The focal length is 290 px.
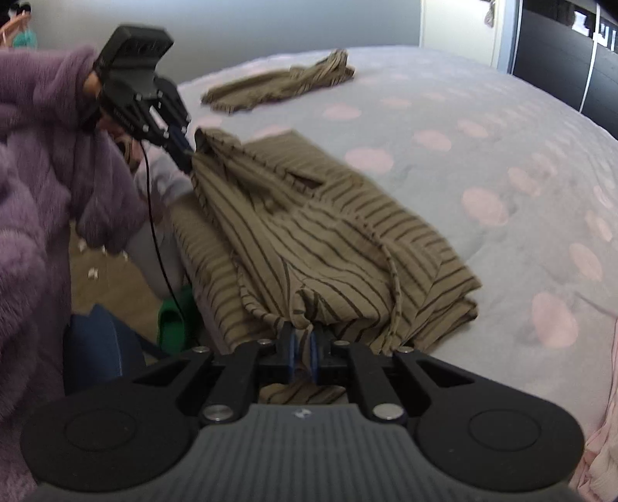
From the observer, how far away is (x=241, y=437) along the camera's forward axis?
1.96 inches

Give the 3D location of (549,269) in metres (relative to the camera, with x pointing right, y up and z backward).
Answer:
(0.342, -0.014, -0.305)

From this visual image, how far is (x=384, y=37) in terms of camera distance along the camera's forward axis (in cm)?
208.6

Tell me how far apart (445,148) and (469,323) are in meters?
0.384

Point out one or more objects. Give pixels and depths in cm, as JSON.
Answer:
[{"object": "green slipper", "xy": [174, 324], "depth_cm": 71.3}]

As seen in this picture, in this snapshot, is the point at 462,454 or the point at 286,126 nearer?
the point at 462,454

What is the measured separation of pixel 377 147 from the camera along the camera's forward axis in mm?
499

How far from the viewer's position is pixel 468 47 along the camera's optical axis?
1.763m

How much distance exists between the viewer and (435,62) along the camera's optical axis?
1105 mm

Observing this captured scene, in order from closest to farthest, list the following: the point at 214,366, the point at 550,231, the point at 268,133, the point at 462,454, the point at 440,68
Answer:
the point at 462,454 < the point at 214,366 < the point at 550,231 < the point at 268,133 < the point at 440,68

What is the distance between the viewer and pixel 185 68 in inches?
57.48

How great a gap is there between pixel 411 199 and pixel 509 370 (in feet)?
0.897

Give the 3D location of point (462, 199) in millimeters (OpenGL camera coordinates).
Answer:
(239, 93, -401)

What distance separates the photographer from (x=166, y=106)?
0.326m

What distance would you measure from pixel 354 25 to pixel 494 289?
2.563 meters

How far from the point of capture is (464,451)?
4.3 centimetres

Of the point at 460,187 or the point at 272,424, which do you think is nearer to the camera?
the point at 272,424

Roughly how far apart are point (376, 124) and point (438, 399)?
0.609 m
